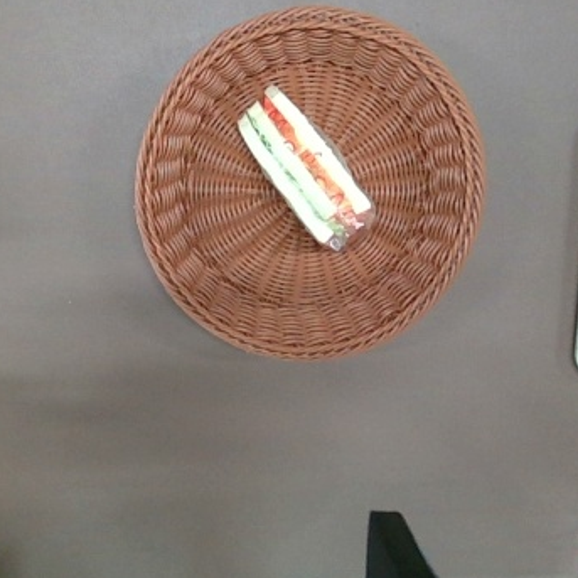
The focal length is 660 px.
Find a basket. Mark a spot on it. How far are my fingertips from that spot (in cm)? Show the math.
Where the fingertips would meet: at (180, 521), depth ≈ 16.3 cm
Basket: at (191, 219), depth ≈ 59.9 cm
Forward = object depth − fingertip depth = 59.9 − 16.3 = 43.6 cm
Right of the fingertips ≈ -2.2 cm
Down from the fingertips ≈ -13.7 cm
Distance = √(forward² + right² + down²) = √(43.6² + (-2.2)² + (-13.7)²) = 45.8 cm
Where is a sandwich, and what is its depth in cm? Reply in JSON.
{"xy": [305, 169], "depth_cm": 50.7}
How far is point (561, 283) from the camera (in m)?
0.624
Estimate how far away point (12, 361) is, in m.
0.654
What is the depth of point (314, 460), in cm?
67.7
